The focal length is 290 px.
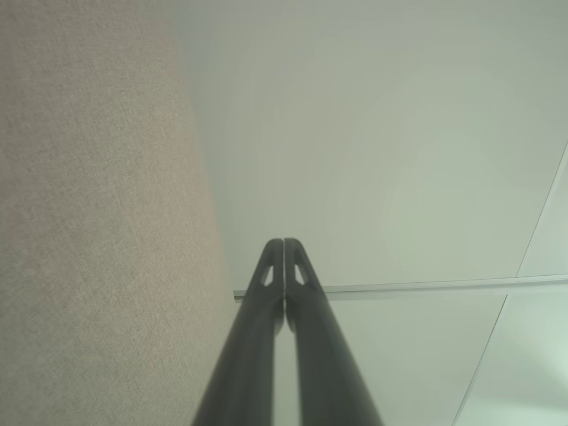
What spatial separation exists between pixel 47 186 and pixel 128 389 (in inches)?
6.54

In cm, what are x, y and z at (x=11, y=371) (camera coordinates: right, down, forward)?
(-13.9, 8.1, 14.5)

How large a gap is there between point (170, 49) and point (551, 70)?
0.666 meters

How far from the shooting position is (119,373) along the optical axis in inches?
8.63

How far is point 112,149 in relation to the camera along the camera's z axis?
0.730ft

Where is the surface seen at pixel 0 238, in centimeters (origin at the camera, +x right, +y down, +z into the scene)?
(-14.0, 1.3, 14.0)

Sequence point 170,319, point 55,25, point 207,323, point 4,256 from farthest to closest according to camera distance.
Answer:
point 207,323, point 170,319, point 55,25, point 4,256

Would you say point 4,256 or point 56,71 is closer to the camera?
point 4,256

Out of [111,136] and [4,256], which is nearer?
[4,256]

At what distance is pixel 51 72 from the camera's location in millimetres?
170

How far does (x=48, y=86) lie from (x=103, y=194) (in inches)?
2.96

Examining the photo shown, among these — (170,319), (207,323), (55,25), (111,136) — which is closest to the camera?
(55,25)

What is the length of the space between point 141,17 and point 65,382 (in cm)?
31.4

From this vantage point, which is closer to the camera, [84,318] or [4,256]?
[4,256]

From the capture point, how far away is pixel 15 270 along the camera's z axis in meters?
0.147

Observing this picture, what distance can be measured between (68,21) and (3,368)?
0.688 ft

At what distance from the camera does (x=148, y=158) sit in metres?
0.273

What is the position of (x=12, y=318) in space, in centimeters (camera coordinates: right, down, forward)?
(-13.9, 5.4, 14.6)

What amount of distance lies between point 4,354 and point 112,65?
208 mm

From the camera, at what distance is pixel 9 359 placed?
0.144 meters

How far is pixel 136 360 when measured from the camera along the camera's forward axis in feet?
0.786

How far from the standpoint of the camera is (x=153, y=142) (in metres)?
0.282

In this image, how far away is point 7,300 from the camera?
14.3cm
